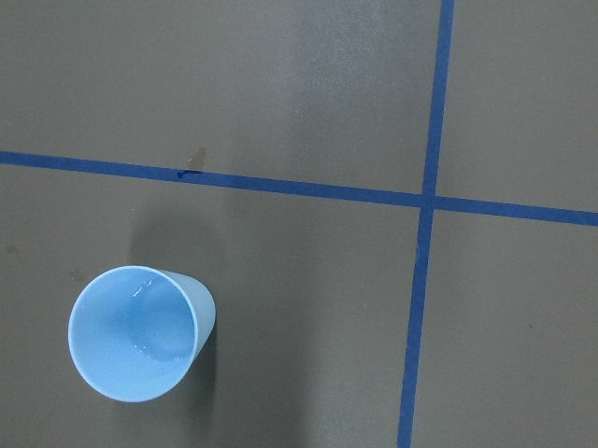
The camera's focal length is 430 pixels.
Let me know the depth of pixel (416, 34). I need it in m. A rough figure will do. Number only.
0.33
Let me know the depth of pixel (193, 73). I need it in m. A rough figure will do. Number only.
0.34
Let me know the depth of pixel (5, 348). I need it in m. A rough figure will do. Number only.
0.33
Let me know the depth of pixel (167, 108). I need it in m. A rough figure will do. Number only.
0.34
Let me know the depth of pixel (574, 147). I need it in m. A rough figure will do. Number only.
0.32
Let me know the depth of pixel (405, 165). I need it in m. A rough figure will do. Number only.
0.32
